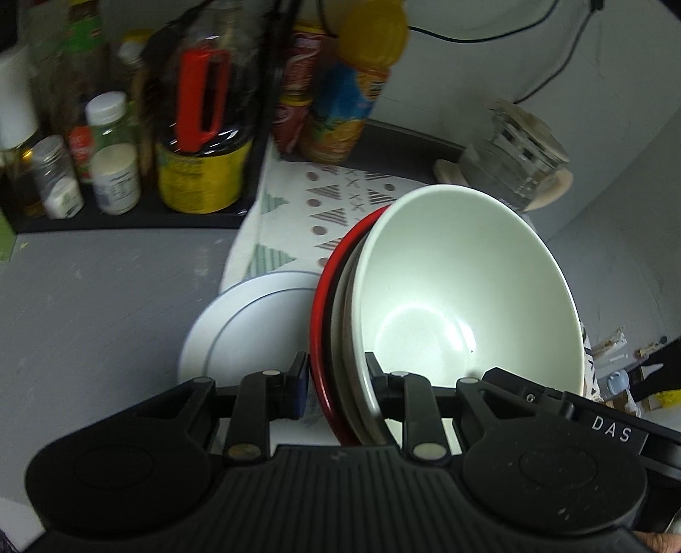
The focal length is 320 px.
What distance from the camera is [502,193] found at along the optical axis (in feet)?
1.421

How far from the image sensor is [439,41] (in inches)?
13.96

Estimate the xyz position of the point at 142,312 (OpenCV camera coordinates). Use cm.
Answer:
(-18.5, 2.6, 26.0)

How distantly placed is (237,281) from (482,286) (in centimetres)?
21.2

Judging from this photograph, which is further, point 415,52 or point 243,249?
point 415,52

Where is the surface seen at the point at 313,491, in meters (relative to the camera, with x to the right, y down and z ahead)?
(-0.004, 0.038, 0.049)

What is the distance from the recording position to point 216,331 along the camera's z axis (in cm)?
24.9

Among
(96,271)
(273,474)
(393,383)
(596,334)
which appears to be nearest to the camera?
(273,474)

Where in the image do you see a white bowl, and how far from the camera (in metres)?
(460,298), 0.196 metres

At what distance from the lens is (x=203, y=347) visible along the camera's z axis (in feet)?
0.777

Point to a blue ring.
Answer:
(238, 336)

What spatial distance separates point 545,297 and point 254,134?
268 millimetres

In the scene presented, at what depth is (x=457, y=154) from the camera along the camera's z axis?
1.829 ft

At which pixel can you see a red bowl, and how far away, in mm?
[319, 325], 127 mm

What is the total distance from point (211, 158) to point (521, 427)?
0.943 ft

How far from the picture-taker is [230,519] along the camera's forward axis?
4.0 cm

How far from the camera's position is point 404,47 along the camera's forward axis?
30.0 cm

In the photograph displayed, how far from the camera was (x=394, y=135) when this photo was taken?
49.9 centimetres

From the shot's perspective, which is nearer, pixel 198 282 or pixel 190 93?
pixel 190 93

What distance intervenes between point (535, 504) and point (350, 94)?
0.409 metres
